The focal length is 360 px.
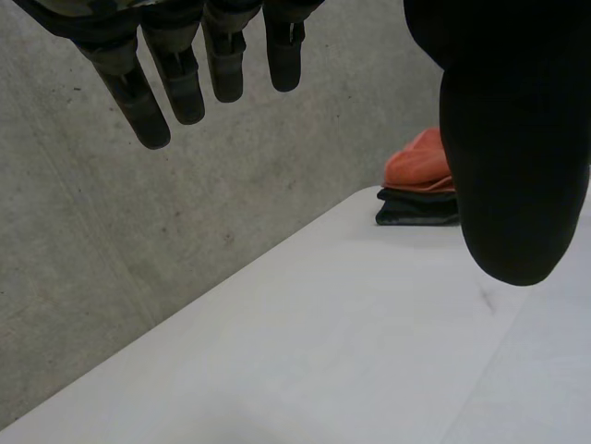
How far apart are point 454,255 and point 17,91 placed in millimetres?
690

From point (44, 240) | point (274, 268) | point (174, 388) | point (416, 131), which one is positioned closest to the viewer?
point (174, 388)

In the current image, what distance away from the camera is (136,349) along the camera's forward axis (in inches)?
24.27

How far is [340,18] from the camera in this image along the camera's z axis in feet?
3.163

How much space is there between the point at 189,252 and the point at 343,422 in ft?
1.586

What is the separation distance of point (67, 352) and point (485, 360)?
610mm

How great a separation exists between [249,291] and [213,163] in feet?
0.907

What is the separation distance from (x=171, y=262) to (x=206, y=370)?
0.277 m

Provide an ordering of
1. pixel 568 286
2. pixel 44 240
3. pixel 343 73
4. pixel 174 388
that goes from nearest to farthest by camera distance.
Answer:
pixel 568 286
pixel 174 388
pixel 44 240
pixel 343 73

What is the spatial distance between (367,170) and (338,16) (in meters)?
0.419

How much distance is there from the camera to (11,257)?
54.0 centimetres

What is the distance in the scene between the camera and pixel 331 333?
45.0cm

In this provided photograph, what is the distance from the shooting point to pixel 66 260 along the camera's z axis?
58.5 centimetres

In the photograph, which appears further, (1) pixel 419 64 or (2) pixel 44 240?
(1) pixel 419 64

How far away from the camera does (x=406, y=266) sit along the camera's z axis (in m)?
0.529

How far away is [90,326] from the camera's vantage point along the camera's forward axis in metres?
0.607

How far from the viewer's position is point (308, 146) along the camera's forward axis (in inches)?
35.57

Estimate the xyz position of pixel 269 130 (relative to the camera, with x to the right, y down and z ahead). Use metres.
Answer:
(-0.062, -0.215, 0.828)

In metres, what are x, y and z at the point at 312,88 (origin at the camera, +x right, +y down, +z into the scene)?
(0.041, -0.343, 0.909)

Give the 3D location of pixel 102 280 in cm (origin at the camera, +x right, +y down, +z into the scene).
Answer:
(-33.3, 9.5, 61.8)

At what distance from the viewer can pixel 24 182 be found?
54.8 cm

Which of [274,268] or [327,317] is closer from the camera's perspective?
[327,317]

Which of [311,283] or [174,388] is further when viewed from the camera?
[311,283]
